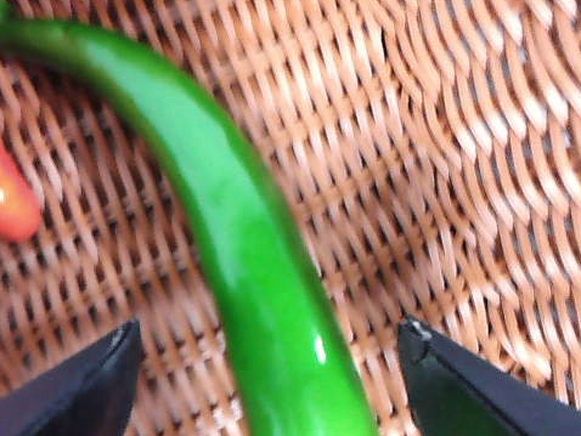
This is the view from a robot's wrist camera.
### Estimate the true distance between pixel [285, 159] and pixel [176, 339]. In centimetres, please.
Best guess: 6.1 cm.

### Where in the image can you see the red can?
The camera can't see the red can from here.

